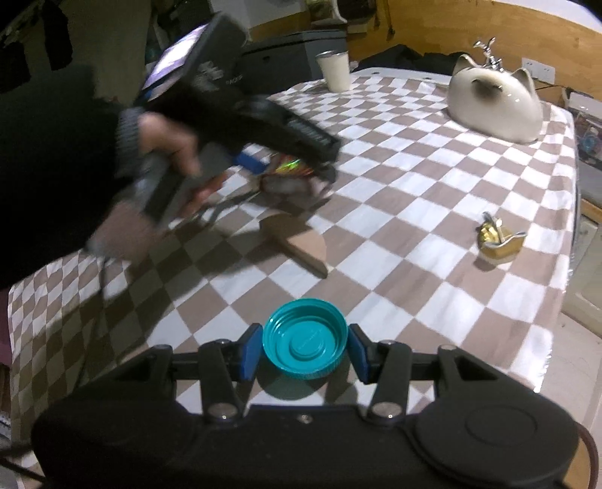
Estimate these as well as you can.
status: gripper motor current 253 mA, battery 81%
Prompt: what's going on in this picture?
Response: a black gripper holds a round teal object over a brown and white checkered tablecloth, while someone's hand on the left holds another dark device over the table.

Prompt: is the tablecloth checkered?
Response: yes, it is

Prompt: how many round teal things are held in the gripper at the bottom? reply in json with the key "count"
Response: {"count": 1}

Prompt: Find the distance between the teal lid @ x=304, y=344 and the camera.
Response: 5.5 in

Prompt: Depth of the spot @ x=499, y=239 from the viewer?
Response: 7.5 in

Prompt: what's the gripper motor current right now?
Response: the gripper motor current is 253 mA.

